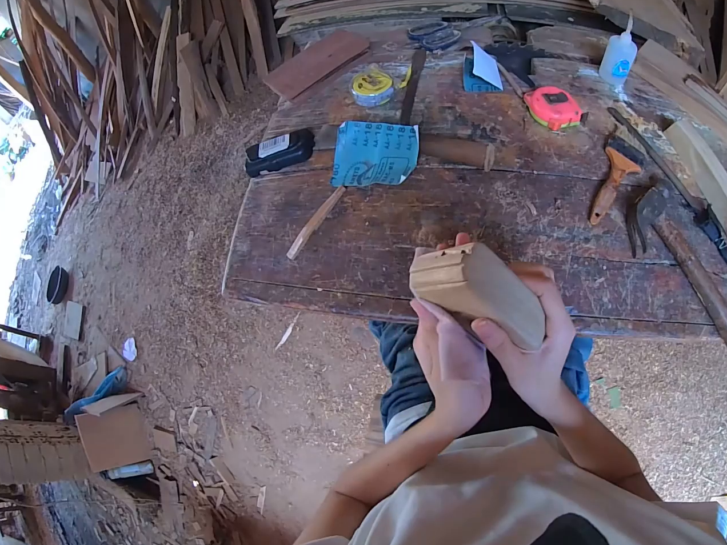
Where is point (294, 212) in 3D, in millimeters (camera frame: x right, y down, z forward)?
(-91, -78, 445)

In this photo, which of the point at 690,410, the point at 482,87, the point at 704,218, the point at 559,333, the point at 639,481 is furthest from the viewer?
the point at 690,410

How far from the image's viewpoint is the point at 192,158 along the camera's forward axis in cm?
175.6

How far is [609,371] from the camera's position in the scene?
1013mm

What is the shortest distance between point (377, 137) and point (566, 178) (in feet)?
0.805

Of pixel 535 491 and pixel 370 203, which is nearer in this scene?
pixel 535 491

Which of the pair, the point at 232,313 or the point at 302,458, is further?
the point at 232,313

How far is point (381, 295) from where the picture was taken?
0.388 metres

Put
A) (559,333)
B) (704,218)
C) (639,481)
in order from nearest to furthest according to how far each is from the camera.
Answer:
(559,333)
(639,481)
(704,218)

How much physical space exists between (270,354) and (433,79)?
1.163 meters

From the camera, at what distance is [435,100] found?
45.2 cm

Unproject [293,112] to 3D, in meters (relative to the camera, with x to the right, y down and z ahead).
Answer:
(-0.120, -0.251, 0.508)

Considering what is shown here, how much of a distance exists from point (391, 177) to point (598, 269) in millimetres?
267

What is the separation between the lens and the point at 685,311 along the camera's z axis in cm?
28.7

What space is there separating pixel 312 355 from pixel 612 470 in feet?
3.755

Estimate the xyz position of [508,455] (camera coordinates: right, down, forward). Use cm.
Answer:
(16.5, 22.1, 35.1)

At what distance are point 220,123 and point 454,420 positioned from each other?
6.397ft

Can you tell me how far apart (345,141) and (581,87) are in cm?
37.3

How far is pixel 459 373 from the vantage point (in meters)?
0.242

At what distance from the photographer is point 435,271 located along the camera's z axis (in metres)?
0.239

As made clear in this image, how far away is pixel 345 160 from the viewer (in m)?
0.438

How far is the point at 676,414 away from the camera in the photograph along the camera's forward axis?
2.857 feet
